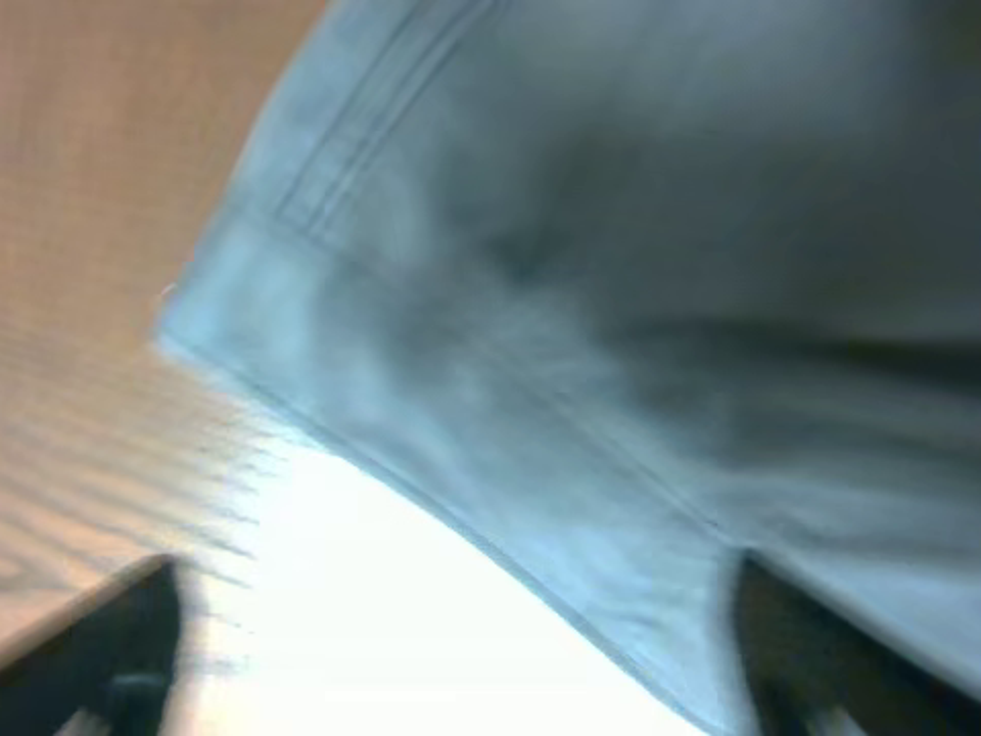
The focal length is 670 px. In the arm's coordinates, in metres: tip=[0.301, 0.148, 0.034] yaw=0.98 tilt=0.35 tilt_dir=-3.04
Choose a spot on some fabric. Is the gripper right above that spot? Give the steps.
Fabric: pixel (652, 262)
Going straight down, the gripper lands at: (502, 491)
Gap right in the image ≈ 0.028 m
Gap up in the image ≈ 0.049 m
Image right, in the arm's axes = (cos(yaw), sin(yaw)) = (cos(0.98), sin(0.98)) = (0.557, 0.830)
Image up, in the arm's axes = (-sin(yaw), cos(yaw)) = (-0.830, 0.557)
Move = gap right * image right + gap up * image up = 0.028 * (0.557, 0.830) + 0.049 * (-0.830, 0.557) = (-0.025, 0.051) m
New position = tip + move = (0.301, 0.148) + (-0.025, 0.051) = (0.276, 0.199) m
Distance to move = sqrt((-0.025)^2 + 0.051^2) = 0.057 m
Lined up (within 0.02 m)? 0.057 >= 0.02, so no
